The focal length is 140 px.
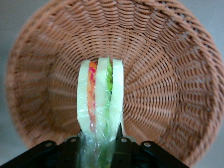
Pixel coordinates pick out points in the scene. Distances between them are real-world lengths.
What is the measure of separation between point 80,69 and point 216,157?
27.8 cm

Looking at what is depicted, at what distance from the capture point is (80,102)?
0.140 m

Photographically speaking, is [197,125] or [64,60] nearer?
[197,125]

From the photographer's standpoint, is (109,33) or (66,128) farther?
(66,128)

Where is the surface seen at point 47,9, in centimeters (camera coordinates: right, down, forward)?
(-7.6, -8.9, 15.6)

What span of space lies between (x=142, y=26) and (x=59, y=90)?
16.3 cm

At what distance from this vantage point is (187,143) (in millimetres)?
197

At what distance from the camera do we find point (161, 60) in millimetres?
198

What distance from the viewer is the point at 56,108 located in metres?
0.236

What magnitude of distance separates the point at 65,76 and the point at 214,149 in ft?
0.940

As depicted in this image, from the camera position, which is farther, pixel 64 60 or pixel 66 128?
pixel 66 128

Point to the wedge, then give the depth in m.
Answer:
(101, 94), 0.143 m

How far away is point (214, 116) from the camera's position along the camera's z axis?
0.552ft

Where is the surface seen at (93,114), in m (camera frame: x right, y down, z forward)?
(-0.019, 0.029, 0.135)

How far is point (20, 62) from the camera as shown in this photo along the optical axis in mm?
182

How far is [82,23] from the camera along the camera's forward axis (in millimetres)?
185

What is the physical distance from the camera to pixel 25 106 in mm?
208

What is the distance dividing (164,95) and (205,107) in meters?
0.055
